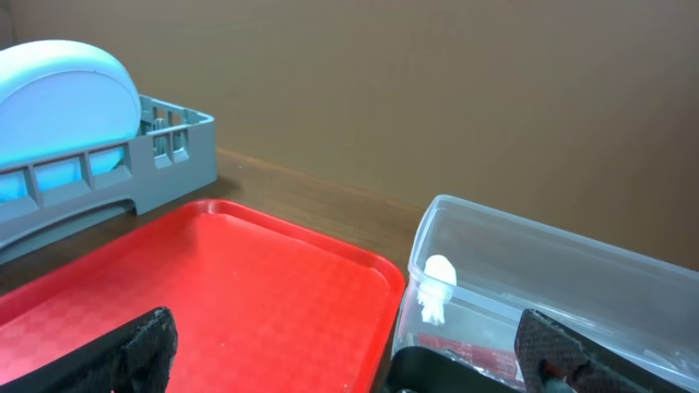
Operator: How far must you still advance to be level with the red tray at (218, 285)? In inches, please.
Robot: 8.6 in
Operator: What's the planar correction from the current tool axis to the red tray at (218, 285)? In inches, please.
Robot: left: 5.2 in, down: 6.4 in
